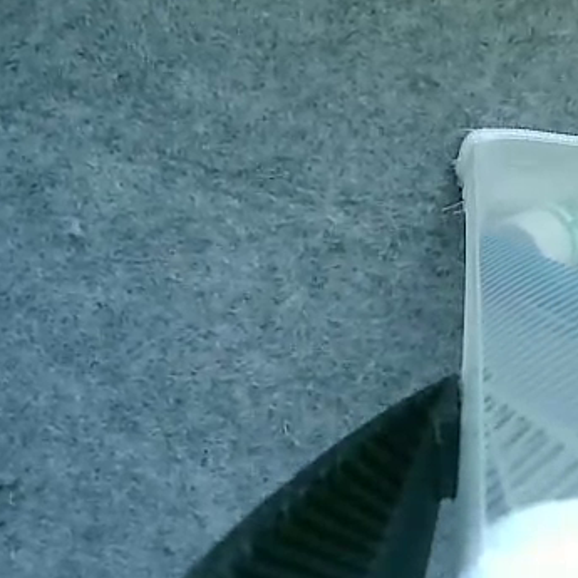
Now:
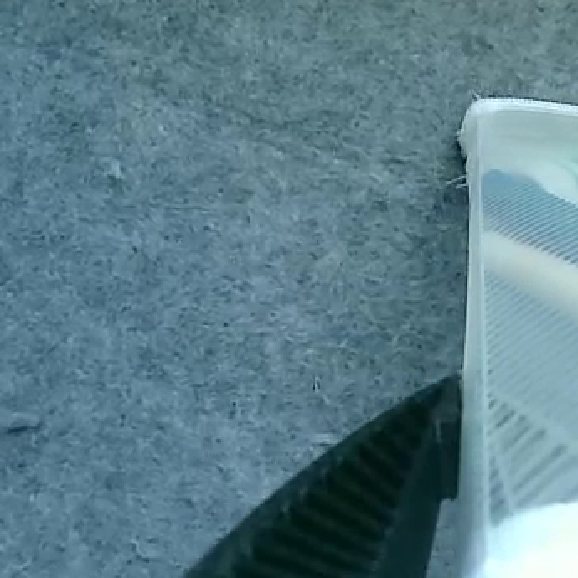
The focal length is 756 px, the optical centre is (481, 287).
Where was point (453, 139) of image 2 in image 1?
[406, 177]
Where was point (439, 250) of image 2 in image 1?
[399, 287]
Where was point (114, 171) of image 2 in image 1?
[74, 229]
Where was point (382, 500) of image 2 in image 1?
on the gripper
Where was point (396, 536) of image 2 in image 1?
on the gripper
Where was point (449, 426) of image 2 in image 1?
on the gripper
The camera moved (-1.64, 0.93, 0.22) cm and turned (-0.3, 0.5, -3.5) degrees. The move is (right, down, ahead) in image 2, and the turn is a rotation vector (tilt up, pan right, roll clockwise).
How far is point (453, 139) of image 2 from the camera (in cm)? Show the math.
Same point in image 1: (406, 177)
Lens distortion: small
Without the rotation = (406, 177) rotated by (0.3, -0.5, 3.5) degrees = (406, 168)
Disparity in x = 406 - 453 = -47 px
Pixels from centre = 406 - 481 = -75 px
Depth = (focal length * move right - pixels from centre * move ahead) / disparity = (756 * (-1.64) - (-75) * 0.22) / (-47) = (-1239.84 - (-16.5)) / (-47) = -1223.34 / (-47) = 26.0 cm
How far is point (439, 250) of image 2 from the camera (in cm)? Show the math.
Same point in image 1: (399, 287)
Lens distortion: small
Without the rotation = (399, 287) rotated by (0.3, -0.5, 3.5) degrees = (393, 278)
Disparity in x = 393 - 439 = -46 px
Pixels from centre = 393 - 481 = -88 px
Depth = (focal length * move right - pixels from centre * move ahead) / disparity = (756 * (-1.64) - (-88) * 0.22) / (-46) = (-1239.84 - (-19.36)) / (-46) = -1220.48 / (-46) = 26.5 cm
